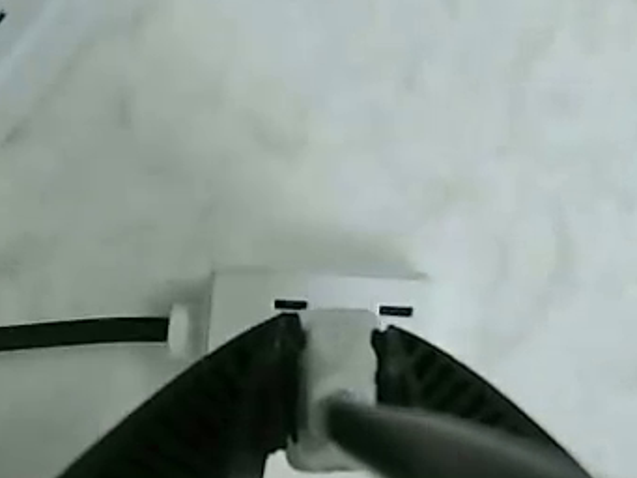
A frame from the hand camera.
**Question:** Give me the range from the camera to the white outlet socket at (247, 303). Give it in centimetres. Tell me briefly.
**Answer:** Roughly 19.6 cm.

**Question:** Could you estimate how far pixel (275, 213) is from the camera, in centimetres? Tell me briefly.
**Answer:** Roughly 20.1 cm.

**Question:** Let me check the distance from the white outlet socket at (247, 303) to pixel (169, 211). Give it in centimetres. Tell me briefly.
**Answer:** About 2.9 cm apart.

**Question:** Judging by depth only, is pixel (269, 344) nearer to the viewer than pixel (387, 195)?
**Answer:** yep

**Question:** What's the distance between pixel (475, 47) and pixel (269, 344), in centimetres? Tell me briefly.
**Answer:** About 11.6 cm apart.

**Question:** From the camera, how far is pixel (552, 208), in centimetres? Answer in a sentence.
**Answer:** The camera is 20.2 cm from pixel (552, 208).

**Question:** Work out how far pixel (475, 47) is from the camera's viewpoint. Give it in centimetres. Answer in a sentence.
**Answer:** Pixel (475, 47) sits about 21.0 cm away.

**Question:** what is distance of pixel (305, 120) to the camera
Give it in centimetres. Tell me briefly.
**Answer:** Roughly 20.6 cm from the viewpoint.

